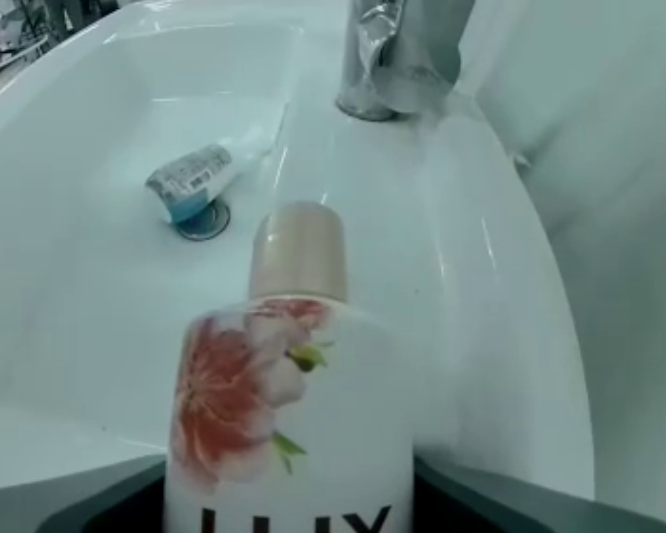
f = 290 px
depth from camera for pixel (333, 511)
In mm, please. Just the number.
57
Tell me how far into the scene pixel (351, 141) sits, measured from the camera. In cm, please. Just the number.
18.7
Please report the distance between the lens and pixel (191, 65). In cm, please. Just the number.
40.3
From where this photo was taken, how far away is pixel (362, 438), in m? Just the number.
0.068
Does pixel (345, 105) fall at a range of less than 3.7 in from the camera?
no
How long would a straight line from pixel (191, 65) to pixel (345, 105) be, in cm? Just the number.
37.4
